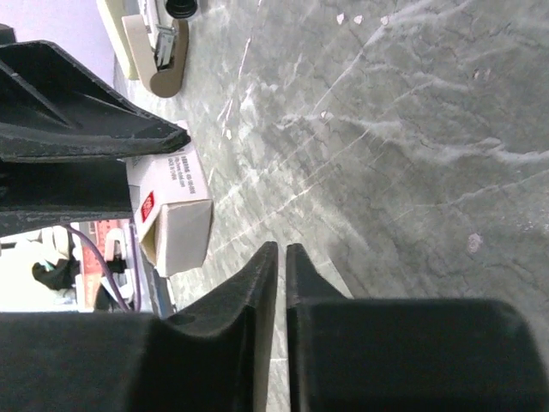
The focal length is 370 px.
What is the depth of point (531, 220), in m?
0.09
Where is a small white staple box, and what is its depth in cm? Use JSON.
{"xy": [172, 202], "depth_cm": 11.3}
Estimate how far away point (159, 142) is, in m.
0.13
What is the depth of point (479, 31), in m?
0.09
